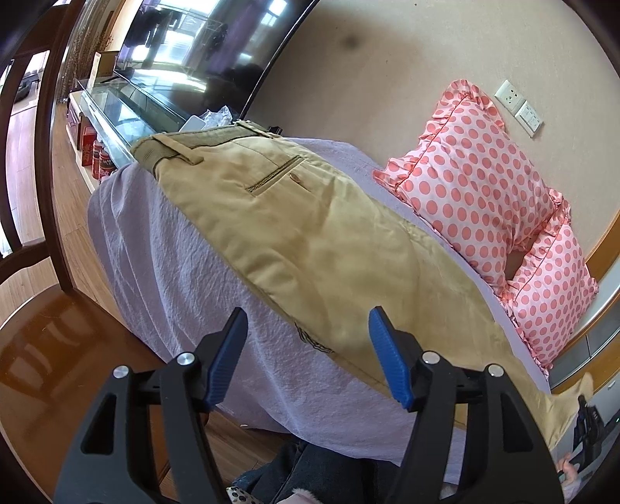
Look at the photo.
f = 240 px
**Depth reading at the lavender bed sheet @ 163,248?**
The picture puts the lavender bed sheet @ 163,248 at a depth of 17 cm.

**Between the surface at 390,60 and the lavender bed sheet @ 163,248, how far is it?**
The distance from the lavender bed sheet @ 163,248 to the surface at 390,60 is 75 cm.

**How far are the surface at 249,354 and the surface at 231,230 from each other?**
Straight-line distance, the surface at 249,354 to the surface at 231,230: 13 cm.

